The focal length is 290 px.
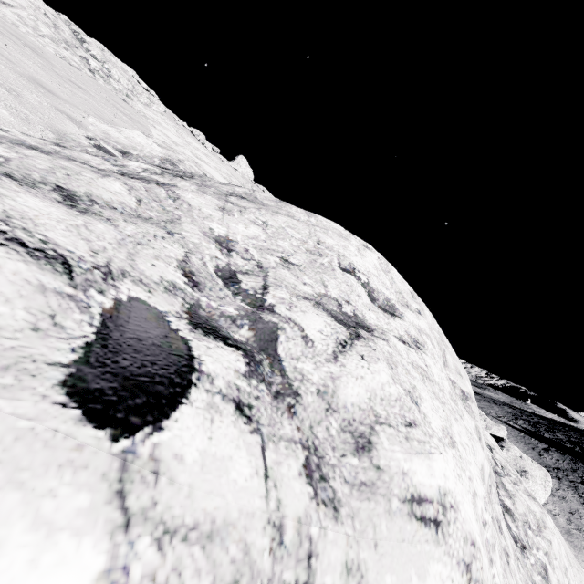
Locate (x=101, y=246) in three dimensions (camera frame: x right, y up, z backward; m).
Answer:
(-1.41, 0.34, -2.17)

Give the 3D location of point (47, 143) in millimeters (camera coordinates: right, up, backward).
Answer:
(-2813, 1709, -3365)

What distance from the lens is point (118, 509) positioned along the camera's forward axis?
45.0 inches

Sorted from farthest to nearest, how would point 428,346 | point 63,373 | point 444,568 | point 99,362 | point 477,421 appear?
point 477,421, point 428,346, point 444,568, point 99,362, point 63,373

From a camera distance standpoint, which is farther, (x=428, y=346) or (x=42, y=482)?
(x=428, y=346)

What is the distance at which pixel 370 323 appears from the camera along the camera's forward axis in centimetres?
394

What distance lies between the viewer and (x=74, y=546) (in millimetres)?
1001

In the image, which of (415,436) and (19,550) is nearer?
(19,550)

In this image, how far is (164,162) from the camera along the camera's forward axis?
19.9 feet

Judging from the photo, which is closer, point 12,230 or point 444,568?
point 12,230

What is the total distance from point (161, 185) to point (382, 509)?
4041 millimetres

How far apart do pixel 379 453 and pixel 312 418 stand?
62 cm

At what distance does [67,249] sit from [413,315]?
4.86 m

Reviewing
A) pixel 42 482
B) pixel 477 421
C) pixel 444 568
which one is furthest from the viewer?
pixel 477 421

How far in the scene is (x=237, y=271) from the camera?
10.9 feet

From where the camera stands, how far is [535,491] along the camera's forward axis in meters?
11.6

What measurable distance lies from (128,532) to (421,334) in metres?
4.48

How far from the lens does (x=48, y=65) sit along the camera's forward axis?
7469 millimetres

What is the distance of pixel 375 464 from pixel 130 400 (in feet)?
6.15

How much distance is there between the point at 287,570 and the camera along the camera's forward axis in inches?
60.9

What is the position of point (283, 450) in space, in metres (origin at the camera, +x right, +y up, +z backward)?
(-0.06, -1.08, -1.99)

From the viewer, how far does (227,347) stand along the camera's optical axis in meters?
2.28

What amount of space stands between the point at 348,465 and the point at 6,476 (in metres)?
1.99
